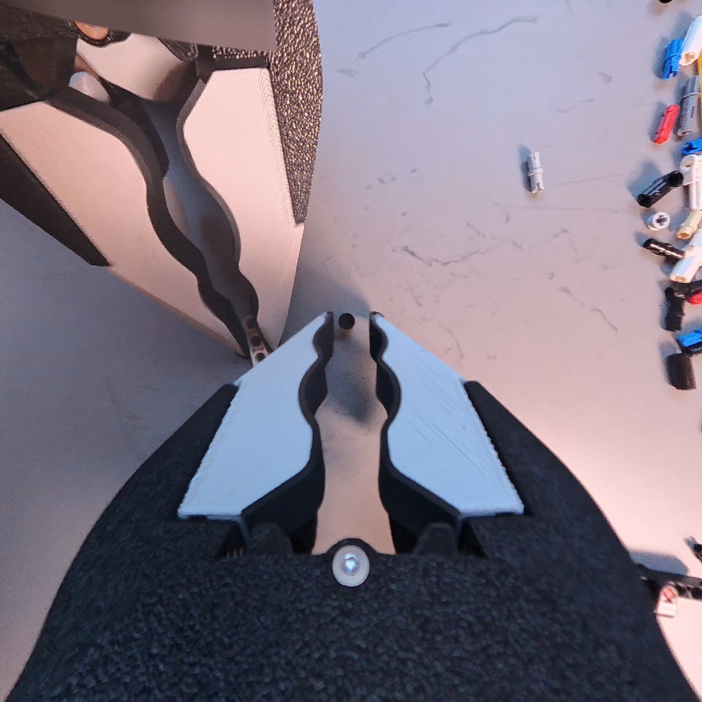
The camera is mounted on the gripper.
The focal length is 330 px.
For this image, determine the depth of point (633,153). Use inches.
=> ~5.9 in
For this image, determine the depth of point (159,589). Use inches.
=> ~2.1 in
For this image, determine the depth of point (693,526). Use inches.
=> ~6.2 in
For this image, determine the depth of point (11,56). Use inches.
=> ~2.9 in
